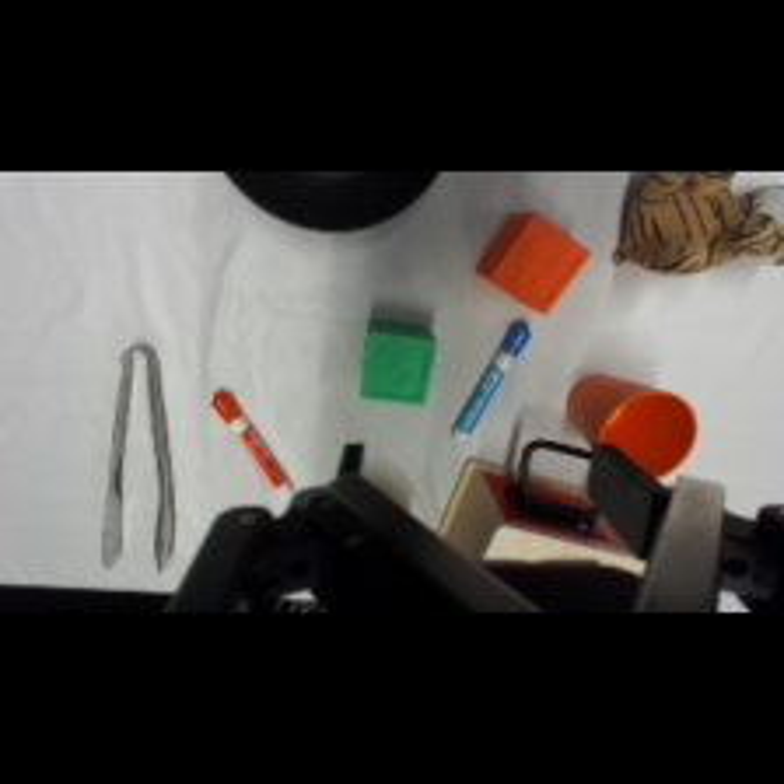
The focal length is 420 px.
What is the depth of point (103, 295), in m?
0.360
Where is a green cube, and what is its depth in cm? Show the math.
Position in the image: (400, 358)
Edges: (366, 359), (432, 367)
Span in pixels = √((432 - 366)² + (367 - 359)²) = 66 px
Physical span ≈ 5.4 cm
Depth = focal length × physical span / span in pixels = 420 × 5.4 / 66 = 34.4 cm
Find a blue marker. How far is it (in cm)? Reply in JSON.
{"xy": [491, 376], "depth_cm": 38.6}
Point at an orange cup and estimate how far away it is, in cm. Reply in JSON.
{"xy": [635, 425], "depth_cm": 39.1}
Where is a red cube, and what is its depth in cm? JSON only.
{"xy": [533, 260], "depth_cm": 31.7}
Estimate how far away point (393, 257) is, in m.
0.360
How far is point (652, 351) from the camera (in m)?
0.399
